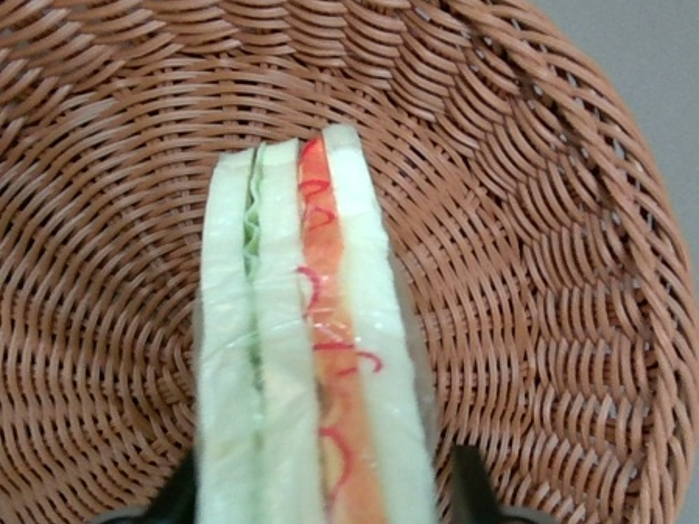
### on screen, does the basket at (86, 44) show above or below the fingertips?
Above

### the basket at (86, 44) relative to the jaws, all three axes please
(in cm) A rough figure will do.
Left: 8 cm / up: 12 cm / forward: 5 cm

